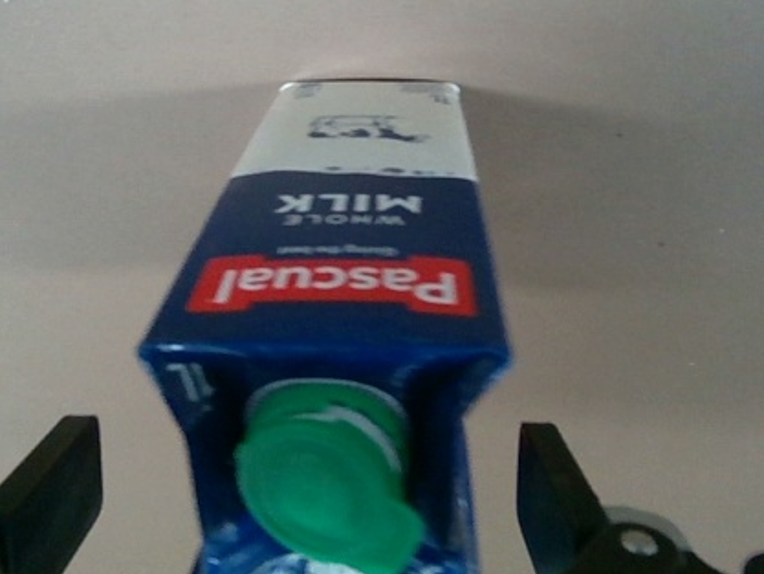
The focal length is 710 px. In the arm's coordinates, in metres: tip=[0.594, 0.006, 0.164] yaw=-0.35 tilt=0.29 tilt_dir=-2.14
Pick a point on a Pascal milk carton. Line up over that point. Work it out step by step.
Pascal milk carton: at (341, 294)
Spot straight below the gripper: (311, 461)
Error right in the picture ~ 0.009 m
Error up in the picture ~ 0.049 m
Picture right, in the arm's axes = (cos(yaw), sin(yaw)) = (cos(-0.35), sin(-0.35)) = (0.939, -0.343)
Picture up, in the arm's axes = (-sin(yaw), cos(yaw)) = (0.343, 0.939)
Move = error right * picture right + error up * picture up = 0.009 * (0.939, -0.343) + 0.049 * (0.343, 0.939) = (0.025, 0.043) m
Target = tip + move = (0.594, 0.006) + (0.025, 0.043) = (0.619, 0.049) m
Distance to move = sqrt(0.025**2 + 0.043**2) = 0.050 m
Lined up before the move (within 0.02 m)? 0.050 >= 0.02, so no
